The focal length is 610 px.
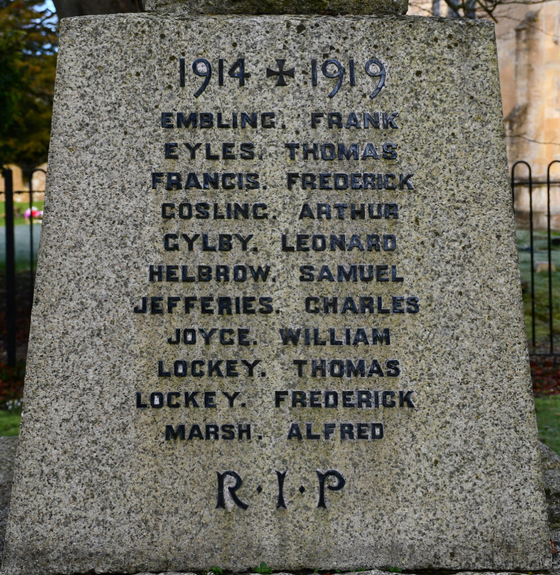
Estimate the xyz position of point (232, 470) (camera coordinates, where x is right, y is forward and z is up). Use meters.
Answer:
(-0.20, 2.60, -0.78)

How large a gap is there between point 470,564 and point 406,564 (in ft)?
0.88

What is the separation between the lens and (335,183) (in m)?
2.66

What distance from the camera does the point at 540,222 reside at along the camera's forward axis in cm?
1678

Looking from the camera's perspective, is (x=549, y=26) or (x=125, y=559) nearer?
(x=125, y=559)

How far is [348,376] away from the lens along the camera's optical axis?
2.65m

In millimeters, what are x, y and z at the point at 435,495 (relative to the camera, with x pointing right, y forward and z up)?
(655, 2582, -879)

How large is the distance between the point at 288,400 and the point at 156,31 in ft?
5.54

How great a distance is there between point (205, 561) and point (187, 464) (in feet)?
1.31

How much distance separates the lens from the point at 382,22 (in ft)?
8.72

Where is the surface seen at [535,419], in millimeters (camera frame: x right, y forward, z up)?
(1077, 2576, -558)

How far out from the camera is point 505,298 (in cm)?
263

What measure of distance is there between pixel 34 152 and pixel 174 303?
1512 centimetres

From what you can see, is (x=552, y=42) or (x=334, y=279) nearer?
(x=334, y=279)

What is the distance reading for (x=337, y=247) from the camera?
2.66m

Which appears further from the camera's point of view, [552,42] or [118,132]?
[552,42]

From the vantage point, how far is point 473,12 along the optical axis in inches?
300

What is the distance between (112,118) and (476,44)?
161 cm

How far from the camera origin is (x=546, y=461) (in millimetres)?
3461

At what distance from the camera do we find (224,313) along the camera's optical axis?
263 centimetres

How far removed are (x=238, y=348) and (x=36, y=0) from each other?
14139 millimetres
